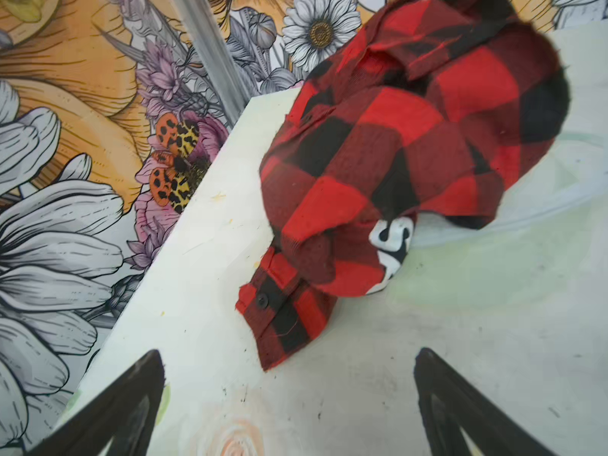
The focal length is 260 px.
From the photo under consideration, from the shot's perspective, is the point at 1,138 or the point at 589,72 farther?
the point at 589,72

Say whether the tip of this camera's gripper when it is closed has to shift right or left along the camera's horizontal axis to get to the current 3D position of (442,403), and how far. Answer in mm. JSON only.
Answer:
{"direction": "right", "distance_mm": 49}

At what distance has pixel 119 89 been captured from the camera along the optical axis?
31.2 centimetres

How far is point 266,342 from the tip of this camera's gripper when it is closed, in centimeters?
11.2

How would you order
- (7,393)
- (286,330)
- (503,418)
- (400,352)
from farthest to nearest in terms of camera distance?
(7,393) → (286,330) → (400,352) → (503,418)

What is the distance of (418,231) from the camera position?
0.223m

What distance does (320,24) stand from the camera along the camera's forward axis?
1.320 feet

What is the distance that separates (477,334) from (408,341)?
42 mm

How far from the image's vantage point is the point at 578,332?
6.21 inches

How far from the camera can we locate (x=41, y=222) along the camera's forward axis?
24.3cm

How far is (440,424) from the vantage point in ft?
0.286

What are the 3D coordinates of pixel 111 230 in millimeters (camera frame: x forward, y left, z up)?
(307, 240, -3)

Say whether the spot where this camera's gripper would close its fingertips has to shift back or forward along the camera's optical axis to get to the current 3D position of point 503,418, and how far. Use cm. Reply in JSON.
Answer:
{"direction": "back", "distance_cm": 2.7}

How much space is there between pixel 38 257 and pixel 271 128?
0.317 metres

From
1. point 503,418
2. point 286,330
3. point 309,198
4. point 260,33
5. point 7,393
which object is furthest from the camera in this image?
point 260,33

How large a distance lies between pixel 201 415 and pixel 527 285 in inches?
9.51

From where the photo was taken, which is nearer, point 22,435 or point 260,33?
point 22,435

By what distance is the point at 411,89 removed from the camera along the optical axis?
166 millimetres

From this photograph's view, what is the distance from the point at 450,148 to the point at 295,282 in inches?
5.32

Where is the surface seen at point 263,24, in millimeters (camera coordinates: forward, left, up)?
(421, 68, 321)

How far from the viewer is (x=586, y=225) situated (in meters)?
0.189

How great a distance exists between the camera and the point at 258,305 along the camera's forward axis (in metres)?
0.211

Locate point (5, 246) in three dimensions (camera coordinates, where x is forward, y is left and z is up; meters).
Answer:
(0.220, 0.272, -0.016)

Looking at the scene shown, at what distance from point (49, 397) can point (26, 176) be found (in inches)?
8.27

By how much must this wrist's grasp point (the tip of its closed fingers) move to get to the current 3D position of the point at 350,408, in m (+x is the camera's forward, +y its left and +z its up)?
(0.071, -0.035, -0.058)

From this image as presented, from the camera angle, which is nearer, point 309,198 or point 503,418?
point 503,418

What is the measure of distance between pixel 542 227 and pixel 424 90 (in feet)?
0.434
